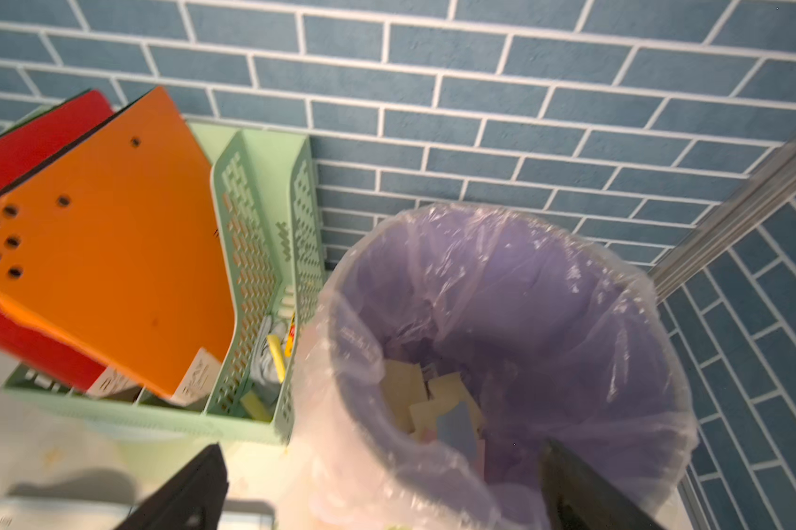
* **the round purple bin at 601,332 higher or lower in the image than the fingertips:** higher
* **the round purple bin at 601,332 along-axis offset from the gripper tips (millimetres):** 147
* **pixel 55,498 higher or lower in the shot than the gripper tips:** lower
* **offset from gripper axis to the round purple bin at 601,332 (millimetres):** right 188, down 71
